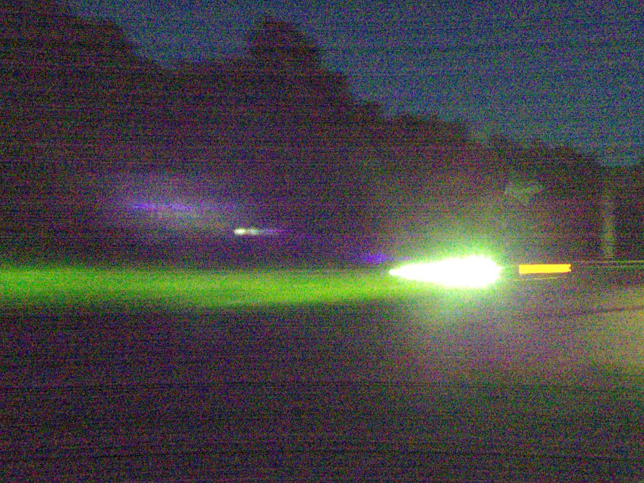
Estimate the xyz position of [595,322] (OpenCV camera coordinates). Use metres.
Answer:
(2.76, 0.78, 4.70)

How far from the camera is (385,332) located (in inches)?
138

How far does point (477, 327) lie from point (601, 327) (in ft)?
5.84

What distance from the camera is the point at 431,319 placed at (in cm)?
401

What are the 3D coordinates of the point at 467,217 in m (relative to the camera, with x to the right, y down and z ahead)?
(11.14, -1.76, 35.82)

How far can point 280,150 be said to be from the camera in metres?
33.3

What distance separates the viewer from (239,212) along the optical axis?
25930mm

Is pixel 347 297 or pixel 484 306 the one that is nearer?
pixel 347 297

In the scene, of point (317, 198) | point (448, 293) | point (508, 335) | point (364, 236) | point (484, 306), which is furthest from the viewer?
point (364, 236)

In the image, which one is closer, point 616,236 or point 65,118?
point 65,118

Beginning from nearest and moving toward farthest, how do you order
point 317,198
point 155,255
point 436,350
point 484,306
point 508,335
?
1. point 436,350
2. point 508,335
3. point 484,306
4. point 155,255
5. point 317,198

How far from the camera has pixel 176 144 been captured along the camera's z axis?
30.2m

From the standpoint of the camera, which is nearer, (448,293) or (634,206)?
(448,293)

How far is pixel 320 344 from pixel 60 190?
73.8 feet

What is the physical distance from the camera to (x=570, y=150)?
2441 inches

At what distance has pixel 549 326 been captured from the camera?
4.30 metres

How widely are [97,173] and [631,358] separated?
84.5 feet

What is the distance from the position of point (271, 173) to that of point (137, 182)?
8084 millimetres

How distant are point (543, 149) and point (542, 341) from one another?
55133 mm

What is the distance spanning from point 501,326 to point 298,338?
1.88m

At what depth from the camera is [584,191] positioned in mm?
60753

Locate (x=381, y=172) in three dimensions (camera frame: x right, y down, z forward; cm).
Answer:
(380, -427, 3006)

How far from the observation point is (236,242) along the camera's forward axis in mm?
26949
